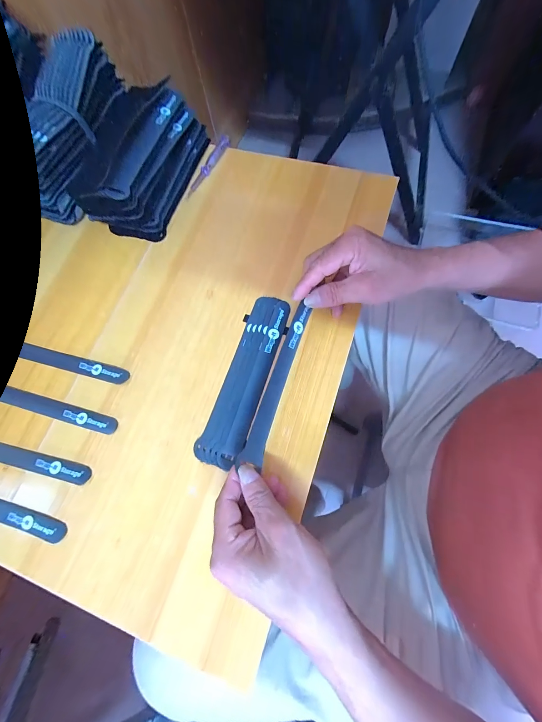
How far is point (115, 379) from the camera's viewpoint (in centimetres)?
34.3

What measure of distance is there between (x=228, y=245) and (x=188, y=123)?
7.06 inches

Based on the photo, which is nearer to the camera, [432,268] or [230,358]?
[432,268]

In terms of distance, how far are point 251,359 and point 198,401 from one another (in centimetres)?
7.6

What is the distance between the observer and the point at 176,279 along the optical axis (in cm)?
37.4

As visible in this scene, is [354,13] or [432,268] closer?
[432,268]

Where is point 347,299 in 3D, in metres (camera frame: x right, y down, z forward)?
(0.078, -0.062, 0.294)

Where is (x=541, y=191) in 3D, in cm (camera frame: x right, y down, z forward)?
(76.9, -48.2, 82.5)

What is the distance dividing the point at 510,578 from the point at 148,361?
386 mm

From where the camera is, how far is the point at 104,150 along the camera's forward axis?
369mm

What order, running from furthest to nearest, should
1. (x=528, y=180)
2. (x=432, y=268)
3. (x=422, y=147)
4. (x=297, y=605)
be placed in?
1. (x=528, y=180)
2. (x=422, y=147)
3. (x=432, y=268)
4. (x=297, y=605)

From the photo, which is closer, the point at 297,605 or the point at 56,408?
the point at 297,605

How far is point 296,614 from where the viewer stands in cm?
18.8

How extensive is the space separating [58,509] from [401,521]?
1.246 ft

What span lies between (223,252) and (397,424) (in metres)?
0.349

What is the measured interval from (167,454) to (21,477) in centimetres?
16.5

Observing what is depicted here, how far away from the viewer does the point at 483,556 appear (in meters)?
0.237

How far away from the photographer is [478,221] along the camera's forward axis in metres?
0.823

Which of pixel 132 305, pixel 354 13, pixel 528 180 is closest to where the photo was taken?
pixel 132 305

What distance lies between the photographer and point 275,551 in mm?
206

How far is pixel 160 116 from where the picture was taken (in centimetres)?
38.1

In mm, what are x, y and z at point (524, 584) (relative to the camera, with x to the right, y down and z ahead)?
(182, 161, 208)

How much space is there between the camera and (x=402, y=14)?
52.5 centimetres
